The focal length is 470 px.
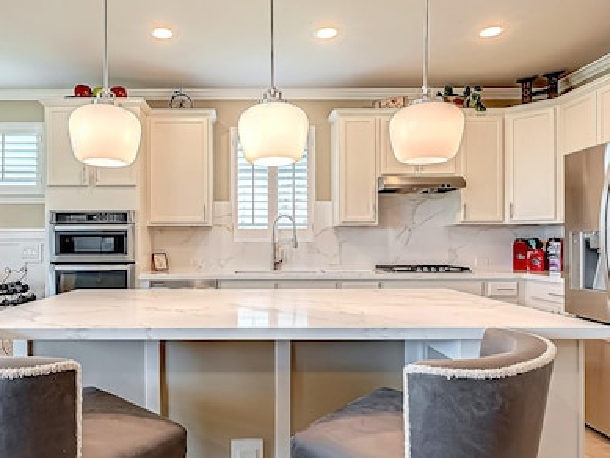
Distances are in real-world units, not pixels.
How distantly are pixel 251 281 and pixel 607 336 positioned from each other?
8.59 feet

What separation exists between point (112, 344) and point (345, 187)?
2.66 m

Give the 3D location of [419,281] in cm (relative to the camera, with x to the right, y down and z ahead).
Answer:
(91, 42, 378)

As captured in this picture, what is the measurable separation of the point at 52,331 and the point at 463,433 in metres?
1.15

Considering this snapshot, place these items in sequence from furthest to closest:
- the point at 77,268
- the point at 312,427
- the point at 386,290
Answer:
the point at 77,268
the point at 386,290
the point at 312,427

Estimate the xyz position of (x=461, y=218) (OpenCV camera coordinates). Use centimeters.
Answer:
(136, -9, 416)

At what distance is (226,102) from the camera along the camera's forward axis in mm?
4346

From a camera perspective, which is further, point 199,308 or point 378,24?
point 378,24

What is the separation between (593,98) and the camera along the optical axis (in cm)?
352

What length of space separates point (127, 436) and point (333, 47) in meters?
2.96

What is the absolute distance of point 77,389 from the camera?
104 cm

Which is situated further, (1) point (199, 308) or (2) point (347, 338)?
(1) point (199, 308)

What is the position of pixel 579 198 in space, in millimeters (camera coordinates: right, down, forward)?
(1643, -181, 2910)

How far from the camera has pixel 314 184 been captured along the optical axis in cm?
437

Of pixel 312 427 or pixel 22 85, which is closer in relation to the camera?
pixel 312 427

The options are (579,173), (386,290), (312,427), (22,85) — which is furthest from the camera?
(22,85)

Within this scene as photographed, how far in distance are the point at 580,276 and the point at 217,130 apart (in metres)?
3.09

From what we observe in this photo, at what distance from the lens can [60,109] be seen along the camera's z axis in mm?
3658

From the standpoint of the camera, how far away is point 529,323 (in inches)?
60.0

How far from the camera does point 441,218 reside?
4.40 m

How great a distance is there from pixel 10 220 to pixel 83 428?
3.76 meters

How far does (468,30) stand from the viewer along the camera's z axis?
10.6ft

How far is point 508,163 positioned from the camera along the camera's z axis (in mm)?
4112
